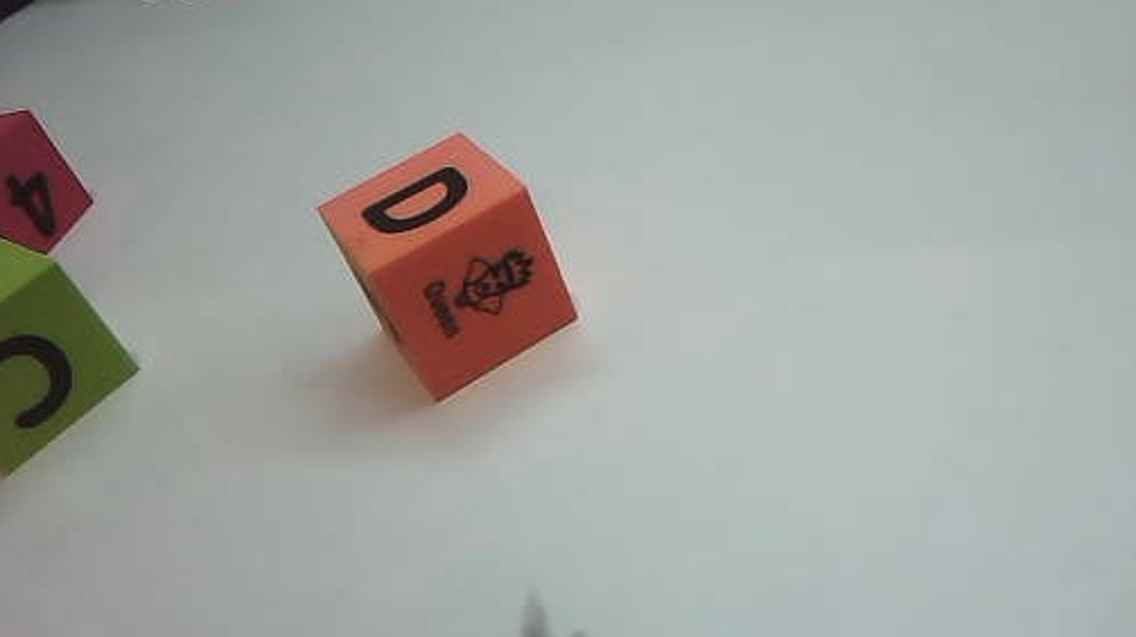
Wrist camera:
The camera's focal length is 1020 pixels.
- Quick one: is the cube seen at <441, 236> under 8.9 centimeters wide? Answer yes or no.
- Yes.
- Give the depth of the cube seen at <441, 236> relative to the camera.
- ~28.5 centimeters.
